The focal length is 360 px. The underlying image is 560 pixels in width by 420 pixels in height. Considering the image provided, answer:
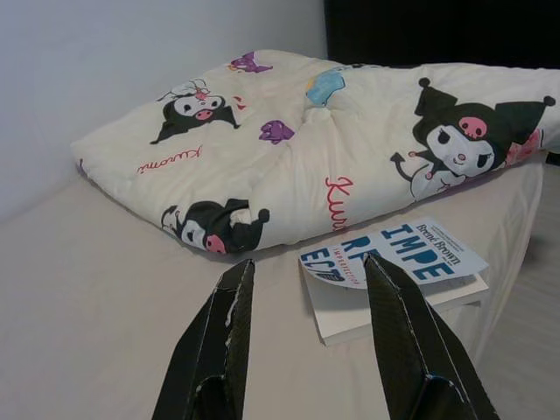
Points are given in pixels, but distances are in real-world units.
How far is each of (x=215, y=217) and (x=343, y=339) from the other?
0.251 m

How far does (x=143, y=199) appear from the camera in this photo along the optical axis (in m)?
0.646

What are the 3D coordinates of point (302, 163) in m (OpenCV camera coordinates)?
(0.028, -0.068, 0.525)

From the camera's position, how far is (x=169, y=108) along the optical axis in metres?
0.837

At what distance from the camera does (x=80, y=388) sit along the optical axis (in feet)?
1.384

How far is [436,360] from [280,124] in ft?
2.220

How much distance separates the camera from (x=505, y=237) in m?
0.489

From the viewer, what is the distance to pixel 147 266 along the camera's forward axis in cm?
56.3

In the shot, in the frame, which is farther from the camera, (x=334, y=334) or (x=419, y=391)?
(x=334, y=334)

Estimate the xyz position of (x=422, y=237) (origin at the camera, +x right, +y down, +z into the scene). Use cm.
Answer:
(18.3, 3.7, 47.2)

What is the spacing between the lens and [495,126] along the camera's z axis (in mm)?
519

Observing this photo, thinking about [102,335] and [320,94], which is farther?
[320,94]

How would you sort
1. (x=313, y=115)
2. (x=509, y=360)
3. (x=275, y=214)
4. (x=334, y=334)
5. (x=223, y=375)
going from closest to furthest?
(x=223, y=375), (x=334, y=334), (x=275, y=214), (x=313, y=115), (x=509, y=360)

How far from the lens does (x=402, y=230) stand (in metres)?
0.498

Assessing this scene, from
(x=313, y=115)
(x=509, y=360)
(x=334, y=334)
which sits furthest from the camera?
(x=509, y=360)

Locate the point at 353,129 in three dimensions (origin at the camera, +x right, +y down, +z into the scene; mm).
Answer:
(113, -128, 570)

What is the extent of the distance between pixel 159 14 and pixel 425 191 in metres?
0.735

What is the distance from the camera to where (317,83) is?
67.9 cm

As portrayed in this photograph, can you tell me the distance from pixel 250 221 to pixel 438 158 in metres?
0.281

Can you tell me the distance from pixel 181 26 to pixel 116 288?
26.43 inches

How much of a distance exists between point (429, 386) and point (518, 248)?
22.29 inches

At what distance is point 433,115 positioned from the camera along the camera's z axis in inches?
21.82
